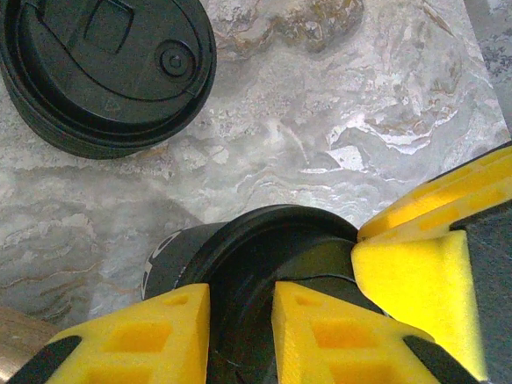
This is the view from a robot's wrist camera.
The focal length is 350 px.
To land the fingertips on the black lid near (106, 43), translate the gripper 0.05 m left, 0.06 m up and 0.07 m forward.
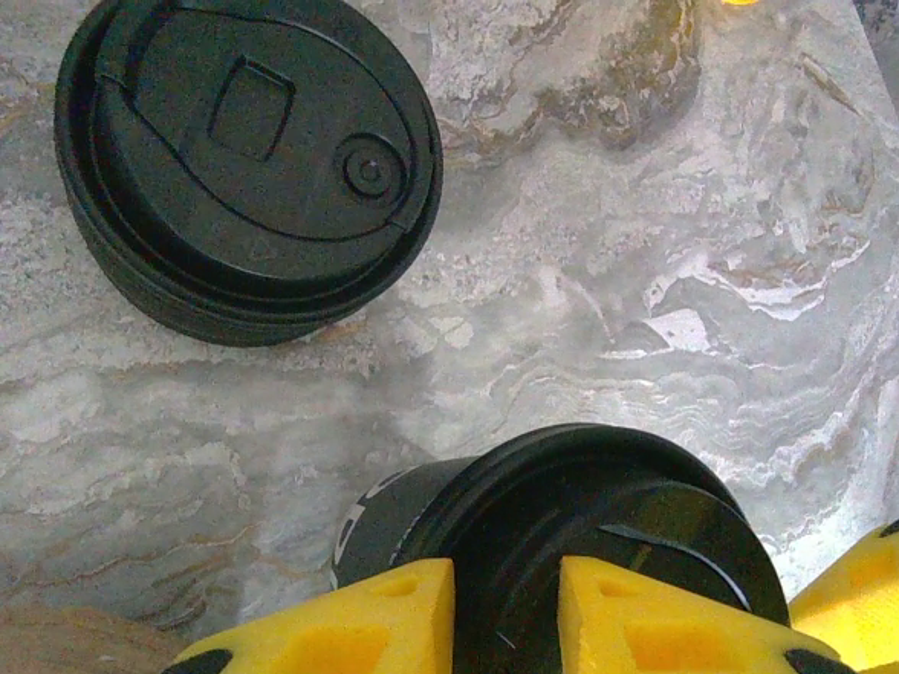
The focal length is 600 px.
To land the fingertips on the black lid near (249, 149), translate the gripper 0.06 m left, 0.06 m up and 0.07 m forward.
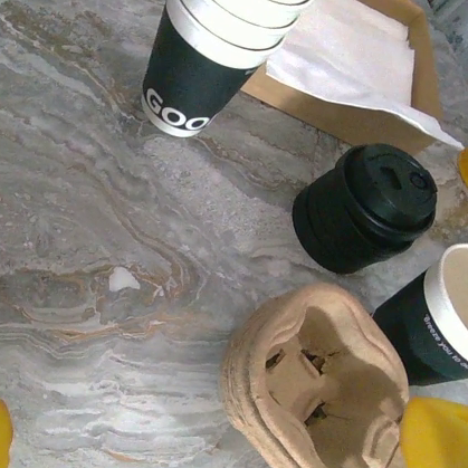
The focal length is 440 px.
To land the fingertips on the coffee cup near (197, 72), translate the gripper 0.01 m left, 0.06 m up and 0.26 m forward.
